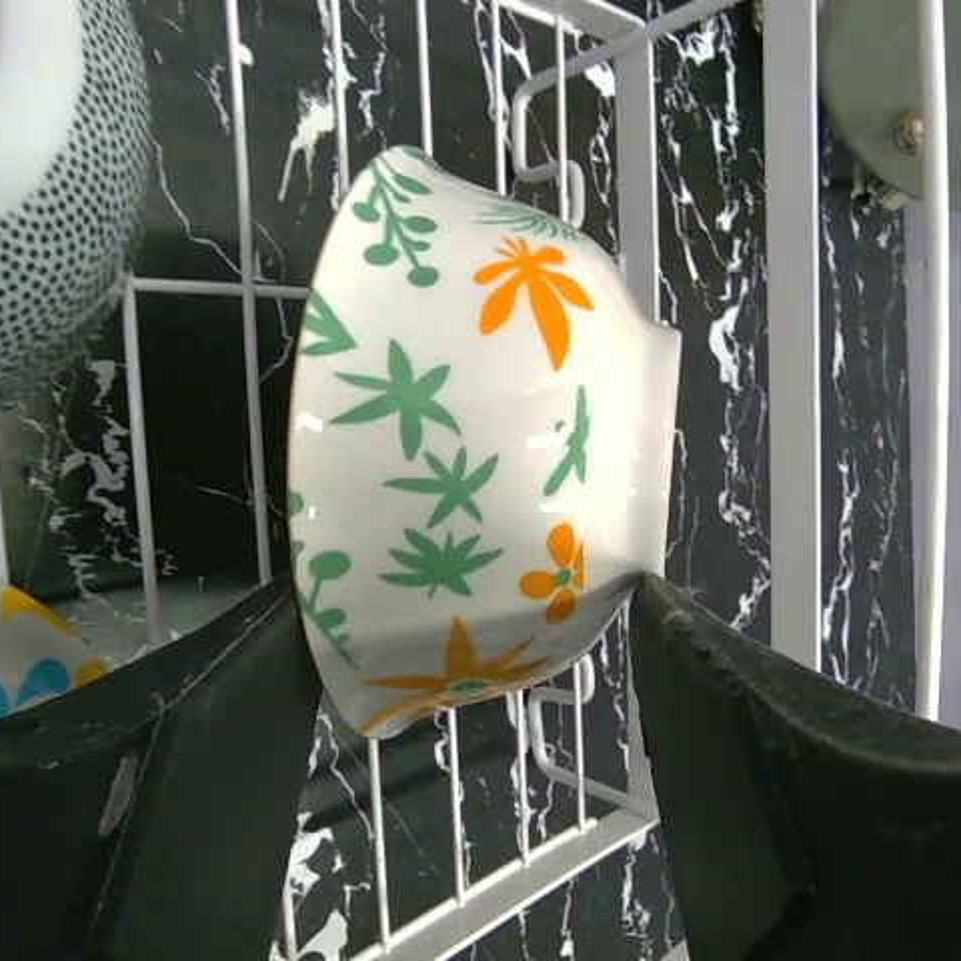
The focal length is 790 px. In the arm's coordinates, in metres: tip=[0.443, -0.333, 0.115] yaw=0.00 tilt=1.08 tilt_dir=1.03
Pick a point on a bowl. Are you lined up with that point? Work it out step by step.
Bowl: pixel (483, 405)
Where the gripper would land if lowered vertically: (474, 585)
Offset right in the image ≈ -0.019 m
Offset up in the image ≈ 0.031 m
Image right, in the arm's axes = (cos(yaw), sin(yaw)) = (cos(0.00), sin(0.00)) = (1.000, 0.000)
Image up, in the arm's axes = (-sin(yaw), cos(yaw)) = (0.000, 1.000)
Move = offset right * image right + offset up * image up = -0.019 * (1.000, 0.000) + 0.031 * (0.000, 1.000) = (-0.019, 0.031) m
Target = tip + move = (0.443, -0.333) + (-0.019, 0.031) = (0.424, -0.302) m
Distance to move = sqrt((-0.019)^2 + 0.031^2) = 0.036 m
Lined up (within 0.02 m)? 0.036 >= 0.02, so no
